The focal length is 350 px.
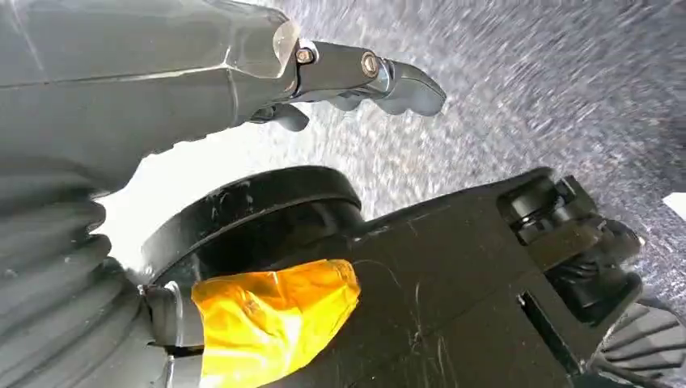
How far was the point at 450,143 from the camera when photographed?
0.911ft

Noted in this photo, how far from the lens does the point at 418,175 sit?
29.3 centimetres

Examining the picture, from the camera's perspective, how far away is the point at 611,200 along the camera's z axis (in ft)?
0.677

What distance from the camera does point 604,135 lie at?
214 mm

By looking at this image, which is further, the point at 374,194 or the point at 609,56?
the point at 374,194

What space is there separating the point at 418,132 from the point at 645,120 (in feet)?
0.488

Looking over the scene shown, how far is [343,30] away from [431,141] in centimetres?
15.1

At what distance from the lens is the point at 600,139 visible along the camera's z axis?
21.4cm

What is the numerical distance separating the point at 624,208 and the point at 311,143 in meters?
0.272

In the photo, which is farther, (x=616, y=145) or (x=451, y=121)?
(x=451, y=121)

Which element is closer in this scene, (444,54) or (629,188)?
(629,188)

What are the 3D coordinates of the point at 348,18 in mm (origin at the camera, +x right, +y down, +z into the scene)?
(-1, -174, 338)

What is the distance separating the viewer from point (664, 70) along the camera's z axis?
0.660 ft

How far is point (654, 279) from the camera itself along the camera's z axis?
0.638 ft

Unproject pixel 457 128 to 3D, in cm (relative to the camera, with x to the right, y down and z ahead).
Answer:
(8.6, -5.4, 27.5)

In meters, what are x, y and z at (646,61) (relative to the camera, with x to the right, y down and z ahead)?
(0.179, -0.081, 0.206)

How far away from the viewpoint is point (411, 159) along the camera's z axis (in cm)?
29.8

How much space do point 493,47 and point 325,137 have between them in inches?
6.85

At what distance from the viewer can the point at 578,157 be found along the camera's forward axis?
22.0 cm

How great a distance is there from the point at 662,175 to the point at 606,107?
51 mm
